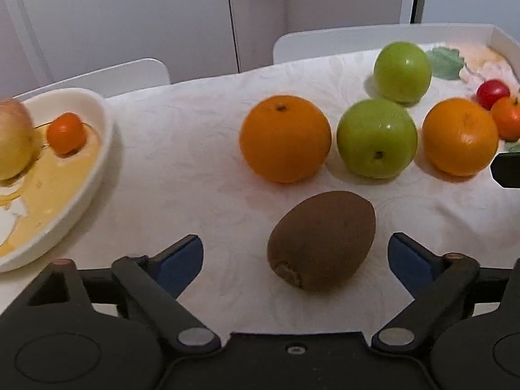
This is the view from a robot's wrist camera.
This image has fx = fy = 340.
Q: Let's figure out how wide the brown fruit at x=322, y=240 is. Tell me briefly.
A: I'd say 4.6cm.
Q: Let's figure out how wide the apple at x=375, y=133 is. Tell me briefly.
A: About 5.3cm.
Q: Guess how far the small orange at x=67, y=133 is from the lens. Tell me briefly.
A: Its depth is about 23.2cm.
